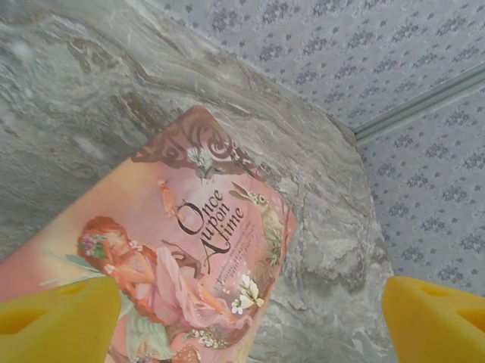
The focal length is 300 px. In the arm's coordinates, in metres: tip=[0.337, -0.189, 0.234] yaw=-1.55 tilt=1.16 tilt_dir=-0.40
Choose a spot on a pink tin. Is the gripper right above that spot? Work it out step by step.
Pink tin: at (182, 249)
Going straight down, the gripper lands at: (58, 332)
Gap right in the image ≈ 0.050 m
Gap up in the image ≈ 0.057 m
Image right, in the arm's axes = (cos(yaw), sin(yaw)) = (cos(-1.55), sin(-1.55)) = (0.021, -1.000)
Image up, in the arm's axes = (-sin(yaw), cos(yaw)) = (1.000, 0.021)
Move = gap right × image right + gap up × image up = 0.050 × (0.021, -1.000) + 0.057 × (1.000, 0.021) = (0.058, -0.049) m
Target = tip + move = (0.337, -0.189) + (0.058, -0.049) = (0.395, -0.238) m
Length of the move = √(0.058² + (-0.049)²) = 0.076 m
Lined up (within 0.02 m)? 0.076 ≥ 0.02, so no
